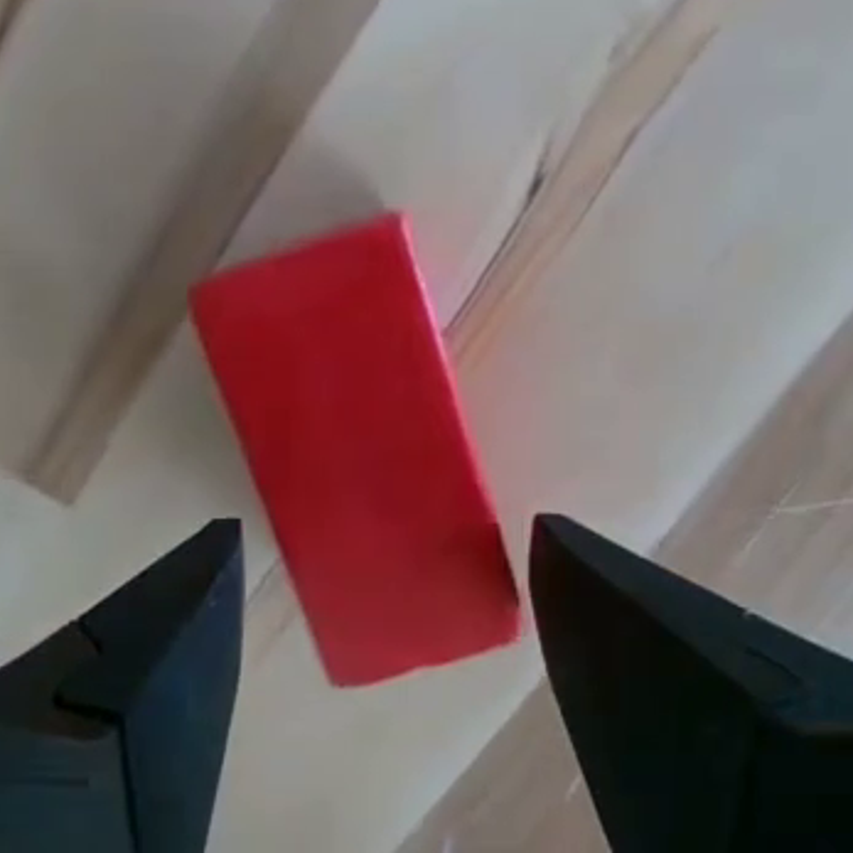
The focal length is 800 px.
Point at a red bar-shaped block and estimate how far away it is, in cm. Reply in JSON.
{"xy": [362, 446], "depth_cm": 10.5}
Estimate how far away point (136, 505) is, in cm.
14.2
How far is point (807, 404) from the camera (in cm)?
13.0
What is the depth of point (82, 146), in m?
0.126
